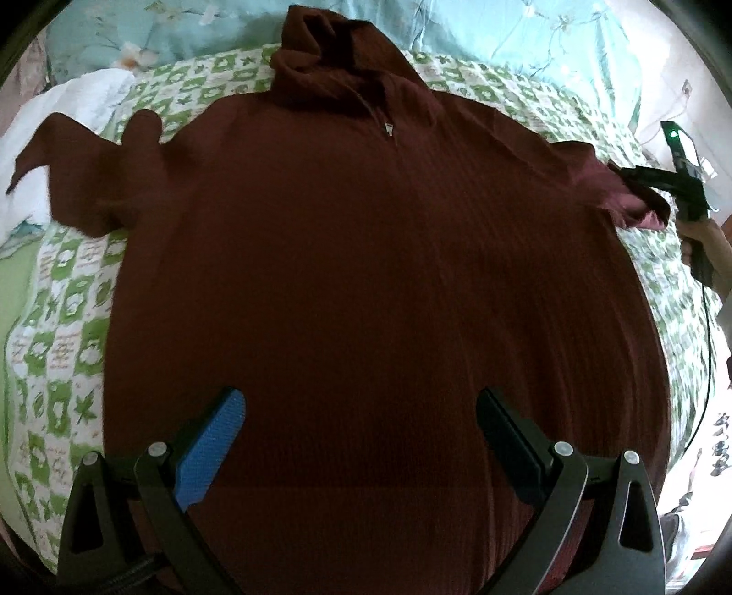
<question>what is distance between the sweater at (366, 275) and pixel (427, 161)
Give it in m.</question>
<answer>0.155 m</answer>
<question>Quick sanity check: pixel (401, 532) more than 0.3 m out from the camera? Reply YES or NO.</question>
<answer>NO</answer>
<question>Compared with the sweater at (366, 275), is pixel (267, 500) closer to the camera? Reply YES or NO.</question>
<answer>YES</answer>
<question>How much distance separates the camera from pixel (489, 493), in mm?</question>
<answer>139 mm</answer>
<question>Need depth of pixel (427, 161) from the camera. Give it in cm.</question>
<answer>26.6 cm</answer>
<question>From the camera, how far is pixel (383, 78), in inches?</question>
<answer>11.3 in</answer>
